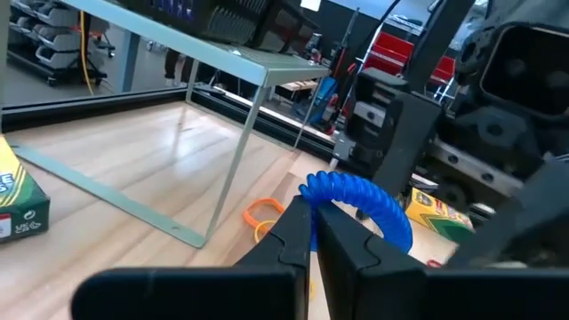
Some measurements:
Input: Please report the distance between the lens and the spot at pixel [302, 244]. No need to be exact.
Output: 3 inches.
Input: Tell which is farther away: the spot at pixel [172, 124] or the spot at pixel [84, 230].
Options: the spot at pixel [172, 124] | the spot at pixel [84, 230]
Output: the spot at pixel [172, 124]
Input: What's the camera's distance to the spot at pixel [449, 172]?
Options: 7 inches | 23 inches | 10 inches | 16 inches
Output: 7 inches
Input: Distance from camera: which is greater, the spot at pixel [28, 125] or the spot at pixel [519, 226]?
Options: the spot at pixel [519, 226] | the spot at pixel [28, 125]
Output: the spot at pixel [28, 125]
Input: From where this photo was taken, how far away is the spot at pixel [325, 144]?
Options: 36 inches | 22 inches | 100 inches | 60 inches
Output: 22 inches
Input: The spot at pixel [519, 226] and the spot at pixel [325, 144]: distance?
Options: 18 inches | 35 inches | 140 inches | 70 inches
Output: 18 inches
